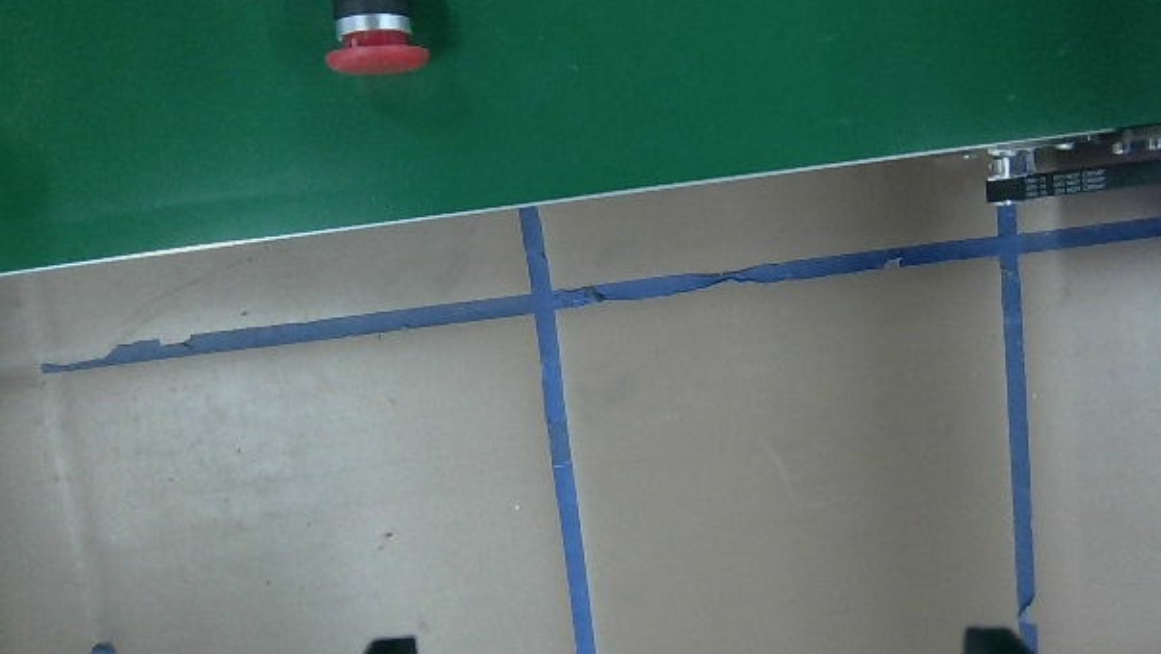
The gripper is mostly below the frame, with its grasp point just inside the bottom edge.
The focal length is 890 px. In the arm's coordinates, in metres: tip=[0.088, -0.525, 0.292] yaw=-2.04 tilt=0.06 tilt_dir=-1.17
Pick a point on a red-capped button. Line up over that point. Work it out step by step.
Red-capped button: at (375, 54)
Spot straight below the gripper: (623, 403)
Gap right in the picture ~ -0.095 m
Gap up in the picture ~ 0.152 m
Picture right, in the arm's axes = (cos(yaw), sin(yaw)) = (cos(-2.04), sin(-2.04)) = (-0.452, -0.892)
Picture up, in the arm's axes = (-sin(yaw), cos(yaw)) = (0.892, -0.452)
Move = gap right * picture right + gap up * picture up = -0.095 * (-0.452, -0.892) + 0.152 * (0.892, -0.452) = (0.179, 0.016) m
Target = tip + move = (0.088, -0.525) + (0.179, 0.016) = (0.267, -0.509) m
Distance to move = sqrt(0.179**2 + 0.016**2) = 0.180 m
Lined up before moving (within 0.02 m)? 0.180 >= 0.02, so no
